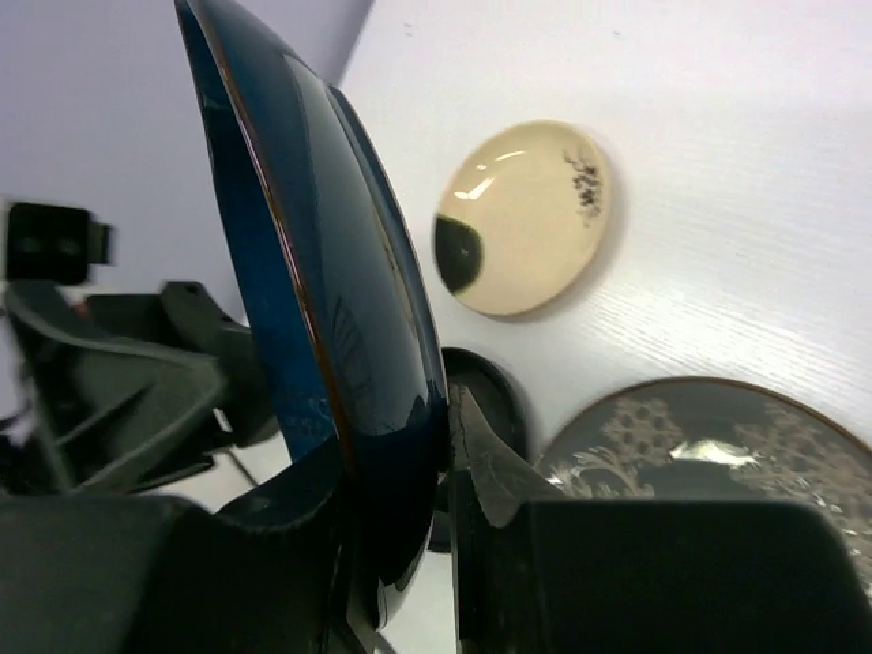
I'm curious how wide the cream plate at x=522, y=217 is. roughly 15 cm
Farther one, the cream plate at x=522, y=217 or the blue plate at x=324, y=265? the cream plate
